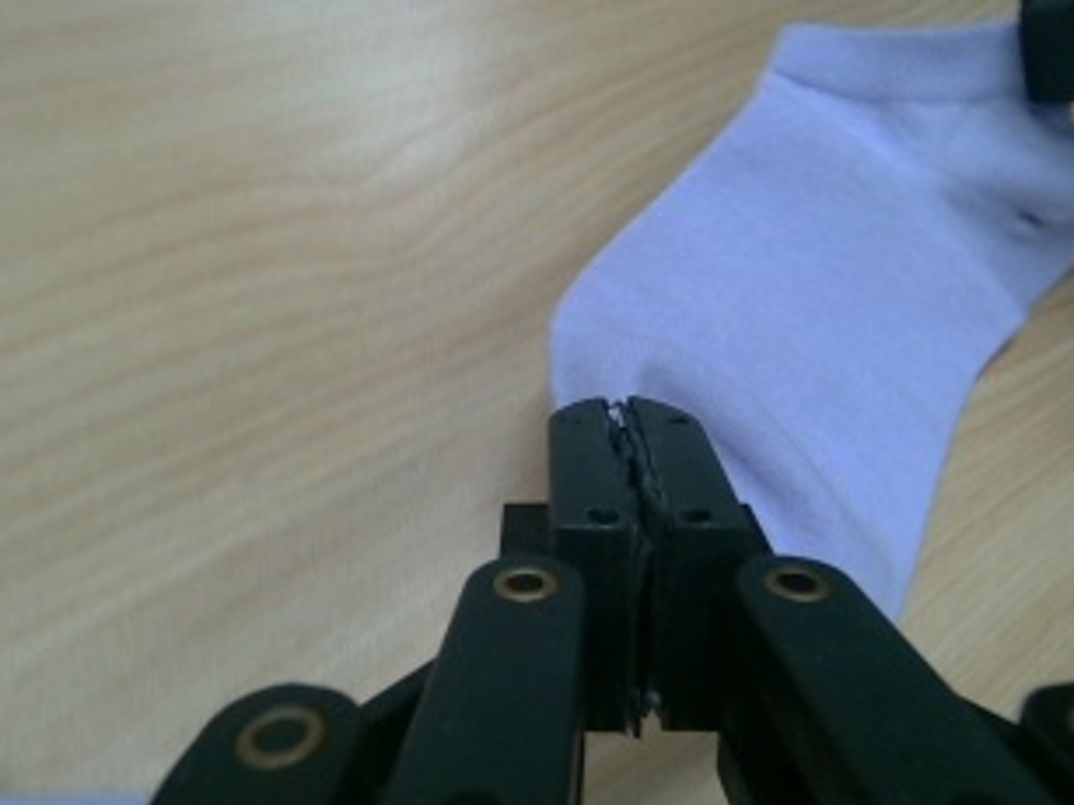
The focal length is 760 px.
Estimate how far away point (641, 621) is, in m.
0.083
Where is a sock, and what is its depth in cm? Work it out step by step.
Location: (802, 302)
Endpoints: (690, 173), (998, 346)
Size in pixels = √((998 - 690)² + (346 - 173)²) = 353 px
Physical size ≈ 8.6 cm
Distance = focal length × physical size / size in pixels = 760 × 8.6 / 353 = 18.5 cm
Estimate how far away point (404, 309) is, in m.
0.164
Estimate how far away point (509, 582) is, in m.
0.074
